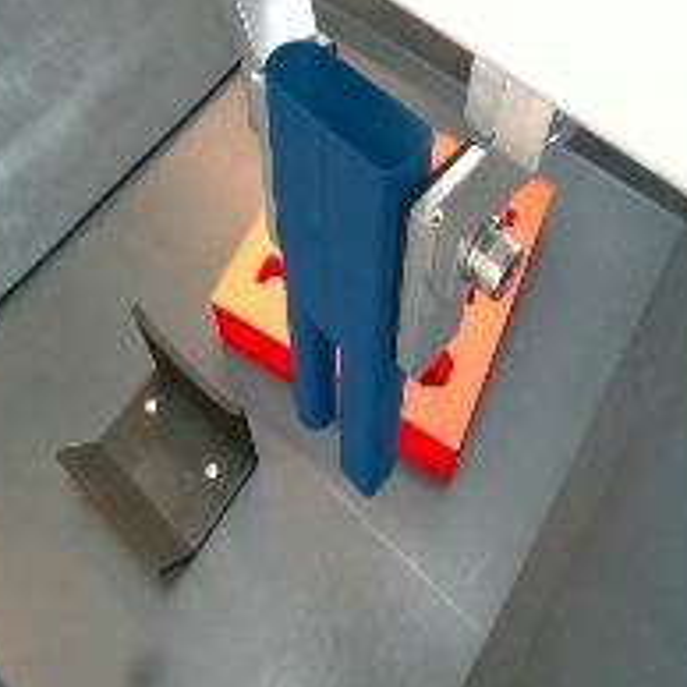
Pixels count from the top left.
The range from the camera to the point at 610,444 is 43.9 centimeters.
In camera coordinates, the point at 115,444 has a depth of 46.7 centimeters.
By my estimate, the point at 373,19 is 69.4 centimeters from the camera.
The point at 104,603 lies at roughly 41.9 centimeters from the camera.
